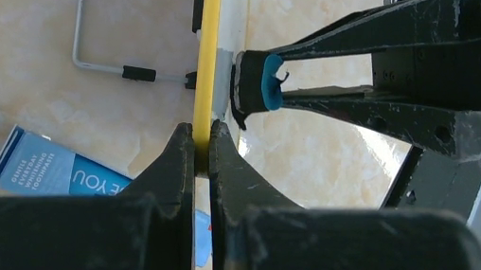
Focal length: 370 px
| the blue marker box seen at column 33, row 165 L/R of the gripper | Left |
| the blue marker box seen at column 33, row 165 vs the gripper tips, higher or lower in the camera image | Lower |
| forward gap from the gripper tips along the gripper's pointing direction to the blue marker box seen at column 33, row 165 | 29 millimetres |
